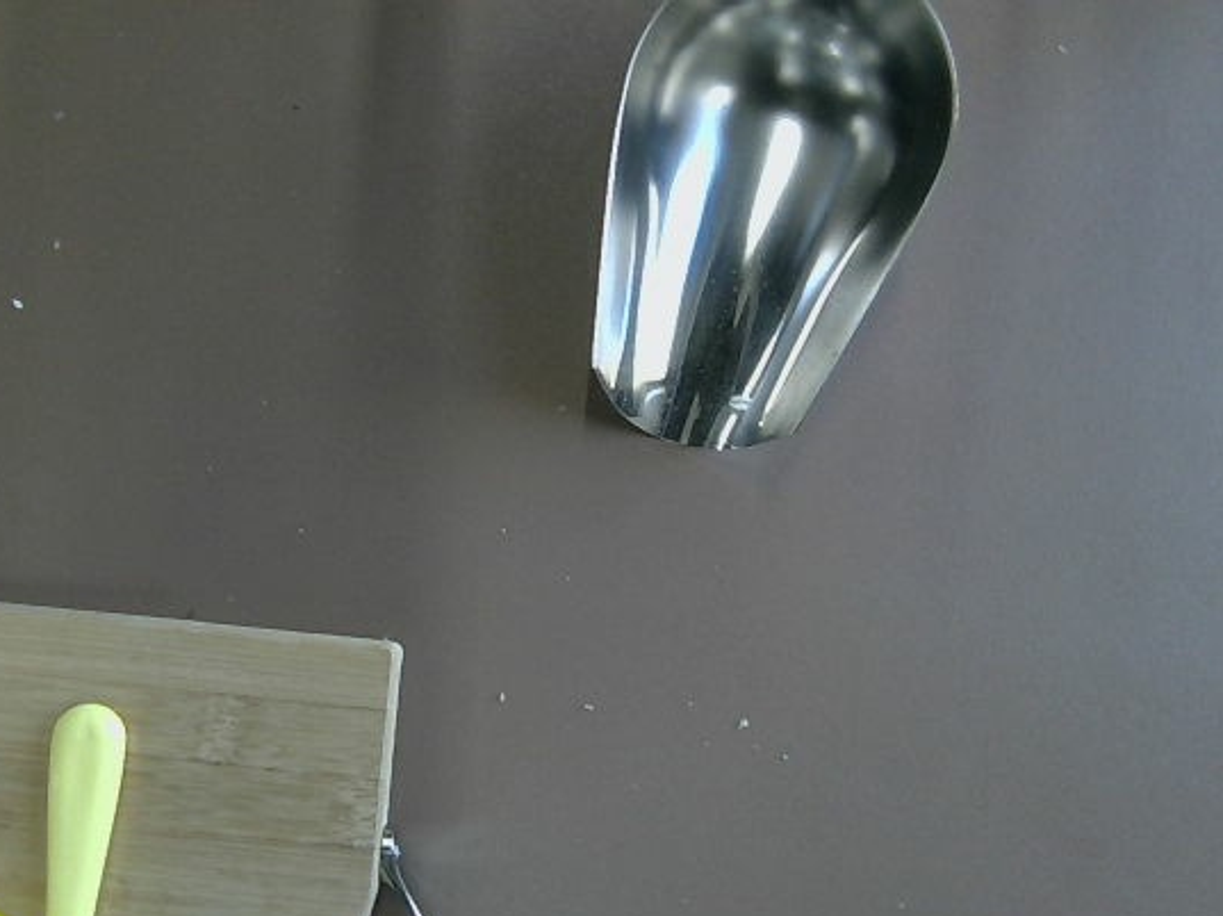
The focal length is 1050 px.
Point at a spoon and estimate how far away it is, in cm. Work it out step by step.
Position in the image: (786, 124)
Opposite edges: (609, 198), (905, 235)
Apparent size = sqrt((905 - 609)^2 + (235 - 198)^2) = 298 px
True size ≈ 9.0 cm
Depth = focal length * true size / apparent size = 1050 * 9.0 / 298 = 31.7 cm
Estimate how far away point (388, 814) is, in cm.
35.0
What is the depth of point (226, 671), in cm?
33.4
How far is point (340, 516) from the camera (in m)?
0.349
